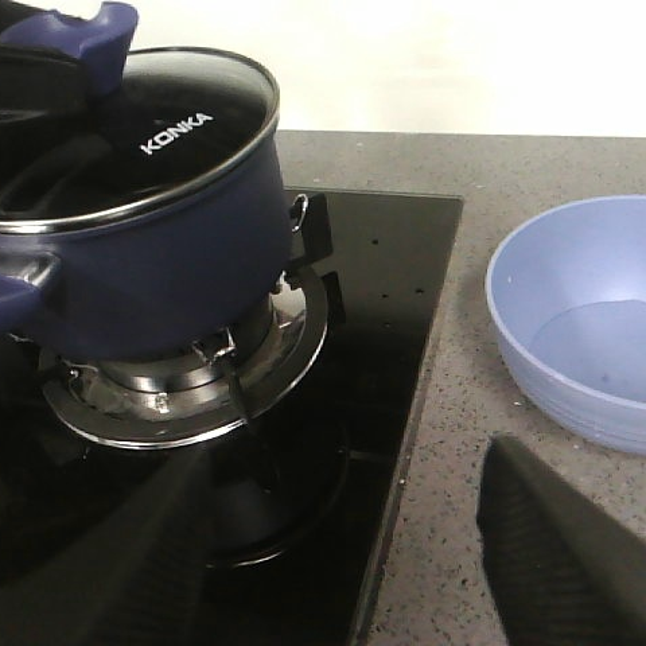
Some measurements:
the lighter blue bowl at (634, 302) horizontal side vs hand: right
the lighter blue bowl at (634, 302) along-axis offset from the fingertips: 25.0 cm
